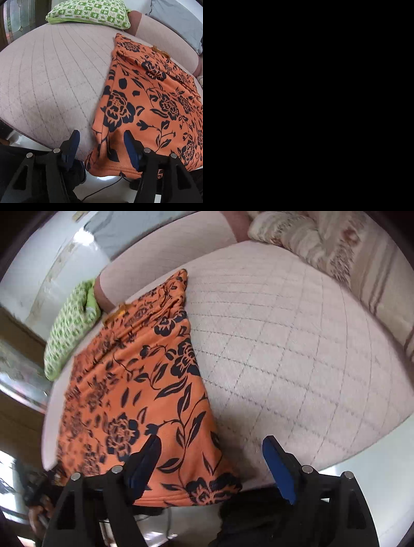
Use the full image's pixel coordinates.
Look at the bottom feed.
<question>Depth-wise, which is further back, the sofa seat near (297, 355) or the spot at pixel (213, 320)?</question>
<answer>It would be the spot at pixel (213, 320).</answer>
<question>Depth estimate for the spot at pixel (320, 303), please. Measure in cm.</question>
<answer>15.1 cm.</answer>
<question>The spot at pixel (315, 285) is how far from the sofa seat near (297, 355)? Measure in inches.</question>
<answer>My estimate is 6.1 in.</answer>
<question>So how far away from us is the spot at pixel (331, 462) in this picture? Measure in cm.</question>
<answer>8.9 cm, roughly.</answer>
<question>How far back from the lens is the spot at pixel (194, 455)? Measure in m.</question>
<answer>0.133 m or so.</answer>
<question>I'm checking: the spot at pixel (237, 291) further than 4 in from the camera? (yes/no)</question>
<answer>Yes</answer>
